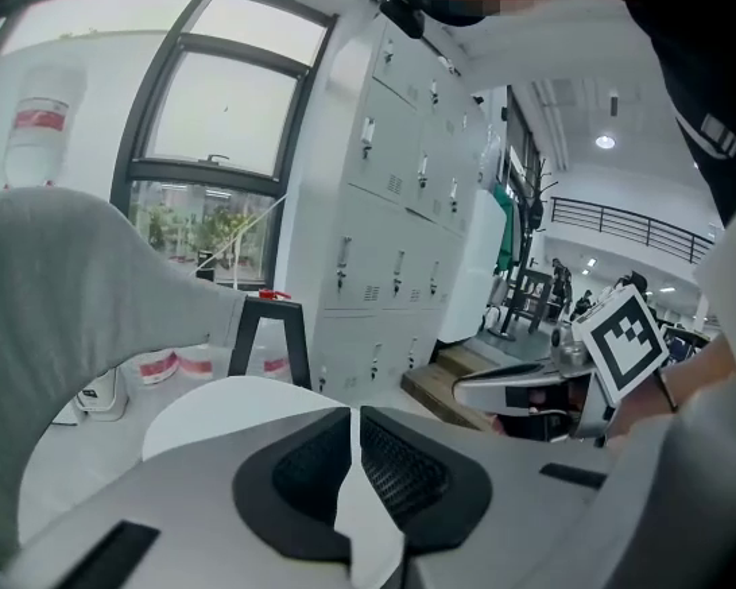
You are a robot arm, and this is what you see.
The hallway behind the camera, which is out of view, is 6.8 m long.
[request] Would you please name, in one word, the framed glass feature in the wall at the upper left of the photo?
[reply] Window
[request] Judging from the image, how far is the point at pixel (x=216, y=405) from point (x=374, y=355)? Tell me briefly.
[reply] ~78.8 cm
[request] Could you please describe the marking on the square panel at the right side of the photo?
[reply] It has a black-and-white blocky pattern, like a fiducial marker, with a white border.
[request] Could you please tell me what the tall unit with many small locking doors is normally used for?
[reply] It is normally used for storing personal belongings securely.
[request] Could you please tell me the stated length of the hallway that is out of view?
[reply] 6.8 m
